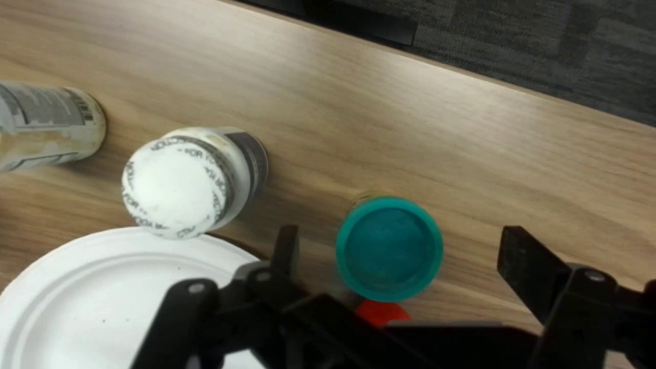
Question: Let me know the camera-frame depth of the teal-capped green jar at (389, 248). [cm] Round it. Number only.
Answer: 18

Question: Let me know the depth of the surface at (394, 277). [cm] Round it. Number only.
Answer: 18

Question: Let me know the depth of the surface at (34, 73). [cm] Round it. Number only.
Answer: 21

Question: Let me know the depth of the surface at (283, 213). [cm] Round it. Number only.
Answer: 23

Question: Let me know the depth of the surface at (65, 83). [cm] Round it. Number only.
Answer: 22

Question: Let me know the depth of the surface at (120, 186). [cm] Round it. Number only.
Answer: 23

